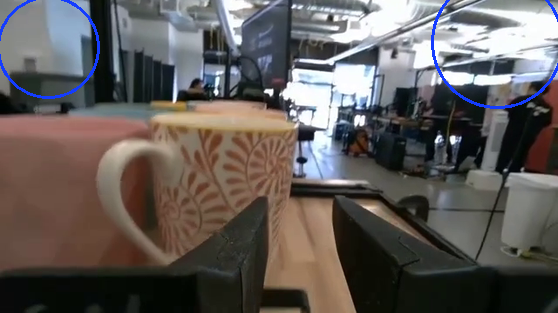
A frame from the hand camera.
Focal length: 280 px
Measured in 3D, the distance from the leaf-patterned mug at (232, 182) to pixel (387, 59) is 6.29 m.
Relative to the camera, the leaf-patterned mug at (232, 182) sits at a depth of 0.13 m.
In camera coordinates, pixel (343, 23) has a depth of 5.60 m.
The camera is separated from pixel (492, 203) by 3.38 m.
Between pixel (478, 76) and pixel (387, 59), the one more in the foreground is pixel (478, 76).
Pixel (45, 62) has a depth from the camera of 4.21 m.
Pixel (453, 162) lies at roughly 4.51 m from the camera.
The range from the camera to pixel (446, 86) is 4.31 m.
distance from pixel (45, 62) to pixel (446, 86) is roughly 6.12 m
